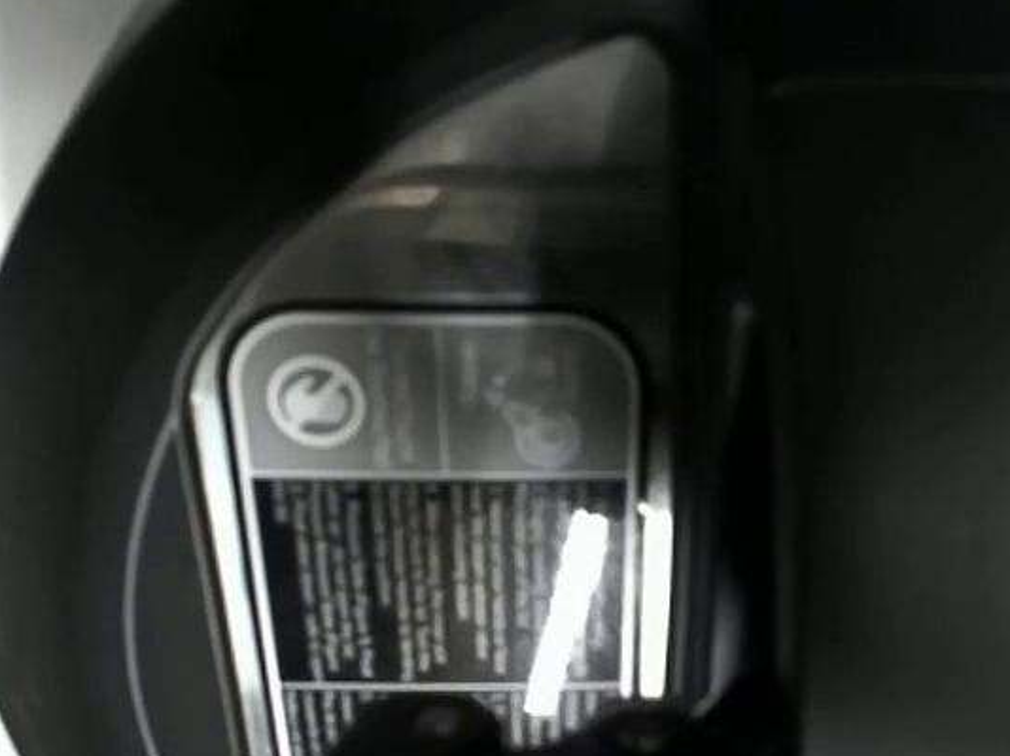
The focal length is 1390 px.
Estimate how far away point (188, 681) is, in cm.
17.3
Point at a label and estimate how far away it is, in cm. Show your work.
Position in the image: (437, 429)
Edge pixels: (249, 555), (632, 506)
Size in the image = √((632 - 249)² + (555 - 506)²) = 386 px
Real size ≈ 4.5 cm
Depth = focal length × real size / size in the image = 1390 × 4.5 / 386 = 16.2 cm
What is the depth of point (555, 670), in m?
0.17
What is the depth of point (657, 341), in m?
0.15
